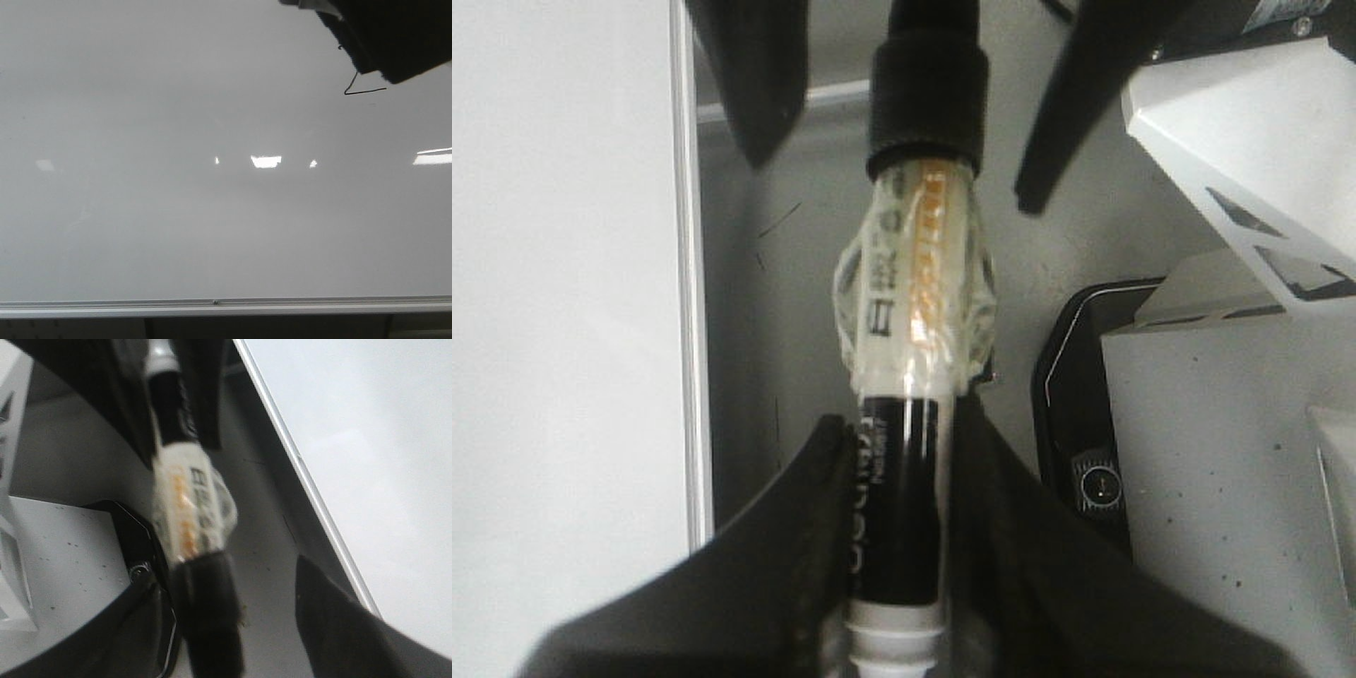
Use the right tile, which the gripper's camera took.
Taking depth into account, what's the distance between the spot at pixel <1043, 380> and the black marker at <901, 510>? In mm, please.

It's about 926 millimetres.

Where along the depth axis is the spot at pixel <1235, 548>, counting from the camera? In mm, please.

The camera is 615 millimetres from the spot at pixel <1235, 548>.

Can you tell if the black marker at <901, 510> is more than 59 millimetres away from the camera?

Yes.

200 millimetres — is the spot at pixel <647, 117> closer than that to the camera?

No.

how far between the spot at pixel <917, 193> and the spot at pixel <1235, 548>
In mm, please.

Approximately 623 millimetres.

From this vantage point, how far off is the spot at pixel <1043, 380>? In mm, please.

Around 1006 millimetres.

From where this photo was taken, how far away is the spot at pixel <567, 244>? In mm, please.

The depth is 396 millimetres.

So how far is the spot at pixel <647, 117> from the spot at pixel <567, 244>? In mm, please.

I get 110 millimetres.

